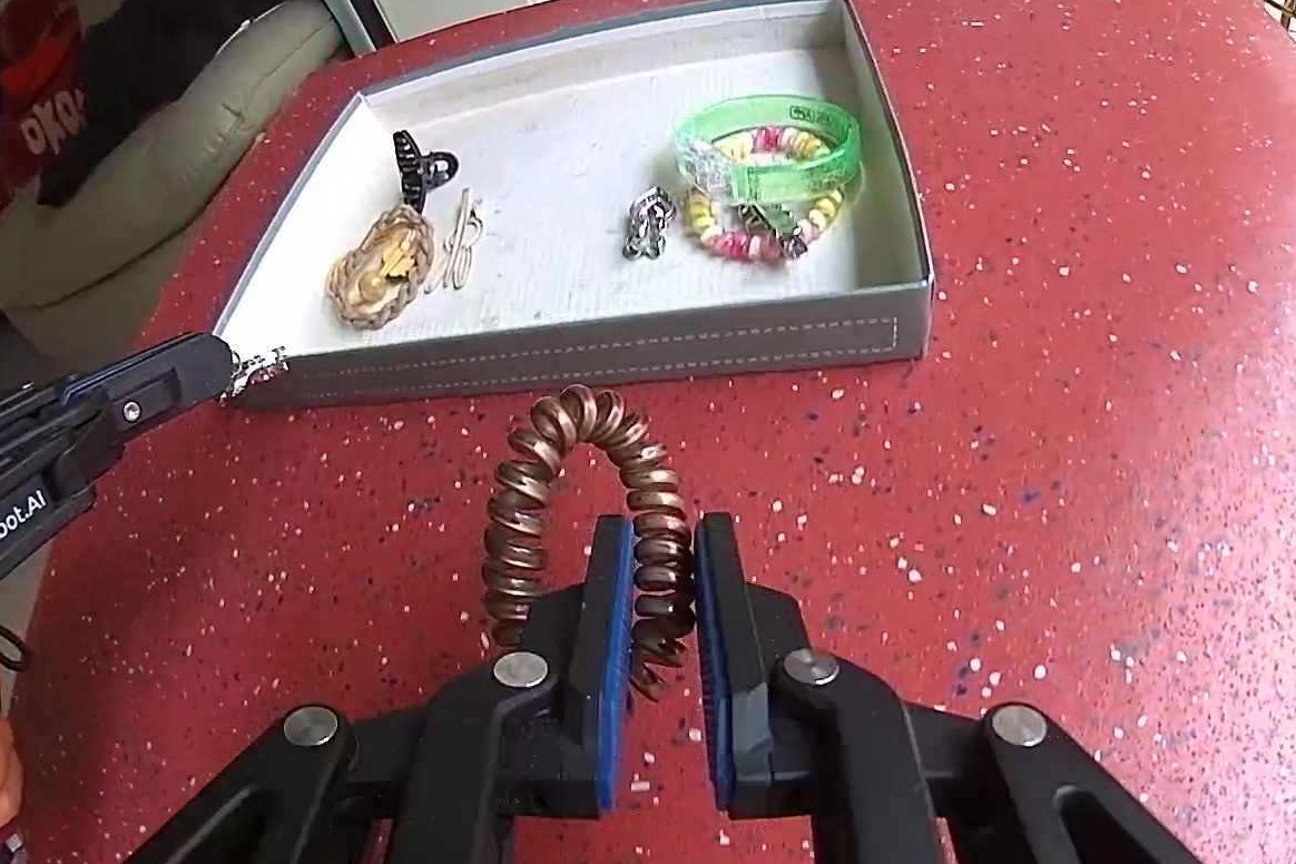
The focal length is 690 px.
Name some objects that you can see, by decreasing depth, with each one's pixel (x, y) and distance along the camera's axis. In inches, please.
1. black hair claw clip: [420, 173]; 12.5 in
2. colorful beaded bracelet: [707, 217]; 10.1 in
3. green plastic bracelet: [699, 162]; 10.0 in

